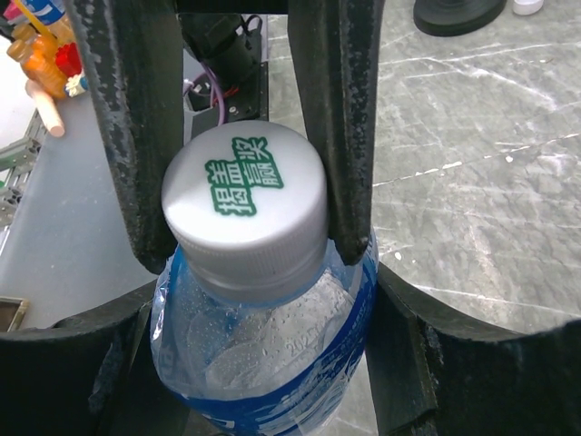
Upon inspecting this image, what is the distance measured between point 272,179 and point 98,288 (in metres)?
0.493

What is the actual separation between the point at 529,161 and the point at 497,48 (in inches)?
6.23

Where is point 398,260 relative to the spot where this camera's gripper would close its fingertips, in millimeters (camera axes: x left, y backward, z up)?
(-101, -189, -23)

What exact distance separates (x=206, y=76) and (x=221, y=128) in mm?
574

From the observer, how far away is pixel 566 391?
0.115 ft

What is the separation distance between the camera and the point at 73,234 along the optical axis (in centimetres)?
54.1

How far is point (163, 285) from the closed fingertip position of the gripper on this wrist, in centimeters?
6.4

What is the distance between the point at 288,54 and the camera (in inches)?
21.46

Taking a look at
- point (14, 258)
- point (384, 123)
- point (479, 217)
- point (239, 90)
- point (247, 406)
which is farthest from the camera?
point (14, 258)

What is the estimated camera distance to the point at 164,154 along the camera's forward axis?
65 mm

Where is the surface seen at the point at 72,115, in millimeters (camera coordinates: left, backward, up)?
(458, -720, 204)

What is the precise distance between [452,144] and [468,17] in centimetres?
17.6

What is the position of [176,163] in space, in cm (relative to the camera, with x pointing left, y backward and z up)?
(2.2, -6.4, 1.0)

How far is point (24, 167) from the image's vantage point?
2.287ft

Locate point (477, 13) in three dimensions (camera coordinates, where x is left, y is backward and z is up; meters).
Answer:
(-0.214, -0.420, 0.241)

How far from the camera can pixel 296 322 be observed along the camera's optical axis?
3.18 inches

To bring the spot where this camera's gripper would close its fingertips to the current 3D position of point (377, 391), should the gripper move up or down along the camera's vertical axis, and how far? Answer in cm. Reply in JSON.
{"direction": "down", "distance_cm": 3.5}

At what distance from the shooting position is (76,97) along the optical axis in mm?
749

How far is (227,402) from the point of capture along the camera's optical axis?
0.079 meters

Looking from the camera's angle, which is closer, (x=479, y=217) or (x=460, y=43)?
(x=479, y=217)

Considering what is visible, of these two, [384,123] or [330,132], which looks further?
[384,123]

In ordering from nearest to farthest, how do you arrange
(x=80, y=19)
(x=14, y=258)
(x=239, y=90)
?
(x=80, y=19)
(x=239, y=90)
(x=14, y=258)

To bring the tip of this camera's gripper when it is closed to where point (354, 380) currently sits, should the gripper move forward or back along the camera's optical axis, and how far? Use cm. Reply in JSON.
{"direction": "forward", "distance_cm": 15.5}

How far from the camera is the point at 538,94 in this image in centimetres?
36.0

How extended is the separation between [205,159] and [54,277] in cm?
57.0

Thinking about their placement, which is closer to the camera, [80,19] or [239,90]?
[80,19]

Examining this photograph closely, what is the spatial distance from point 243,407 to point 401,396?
1.42 inches
